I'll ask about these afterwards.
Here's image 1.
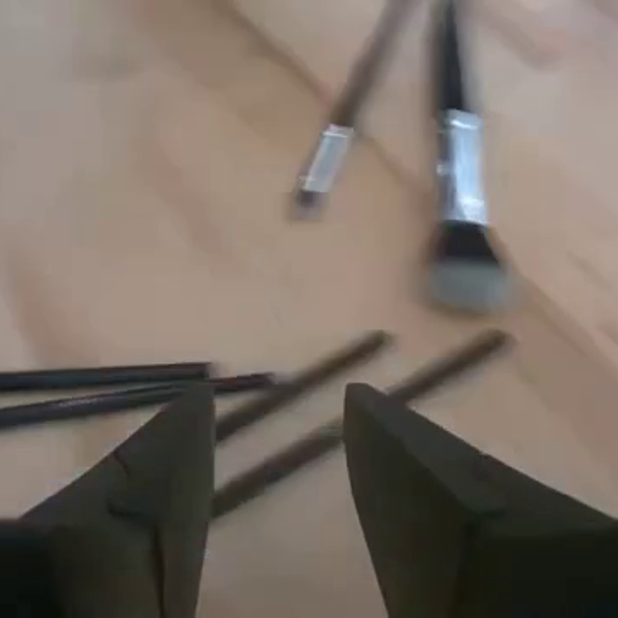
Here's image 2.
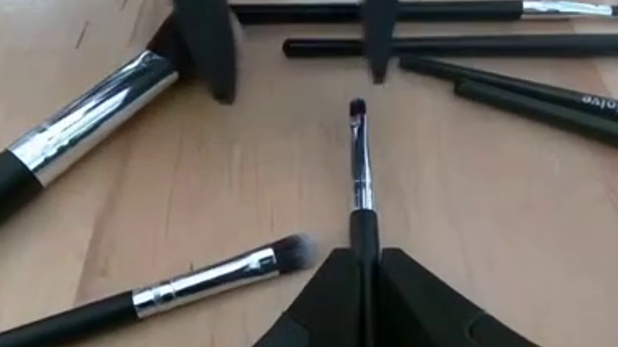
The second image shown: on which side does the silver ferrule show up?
left
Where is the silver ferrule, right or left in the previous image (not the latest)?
right
